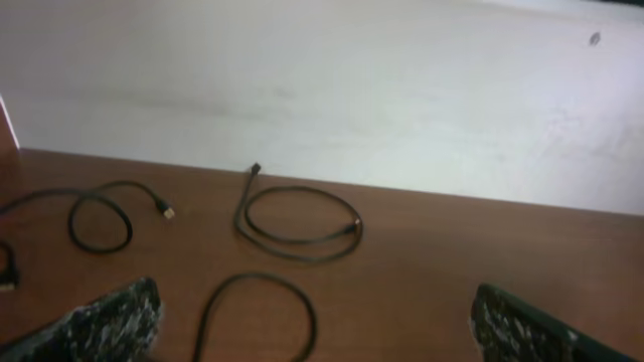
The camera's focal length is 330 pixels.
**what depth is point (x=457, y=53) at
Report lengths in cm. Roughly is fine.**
57 cm

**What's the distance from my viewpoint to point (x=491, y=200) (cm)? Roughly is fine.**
70 cm

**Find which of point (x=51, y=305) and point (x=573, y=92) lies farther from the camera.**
Point (x=573, y=92)

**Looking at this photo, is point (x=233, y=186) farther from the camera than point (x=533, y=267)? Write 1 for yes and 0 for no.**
1

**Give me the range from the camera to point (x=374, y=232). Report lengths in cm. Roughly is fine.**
54 cm

